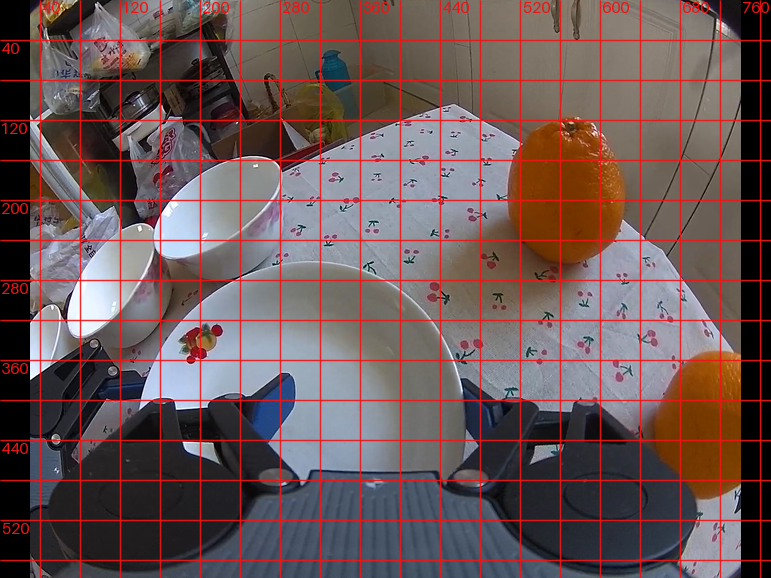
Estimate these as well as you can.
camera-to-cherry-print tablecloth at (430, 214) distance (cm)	23.9
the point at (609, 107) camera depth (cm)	53.9
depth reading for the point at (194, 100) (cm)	106.4
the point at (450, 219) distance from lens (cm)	23.3
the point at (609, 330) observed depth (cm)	16.7
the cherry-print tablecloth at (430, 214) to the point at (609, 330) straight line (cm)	15.1
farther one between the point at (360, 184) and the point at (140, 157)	point at (140, 157)
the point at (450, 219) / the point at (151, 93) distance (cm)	136.2
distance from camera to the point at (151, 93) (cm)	87.4
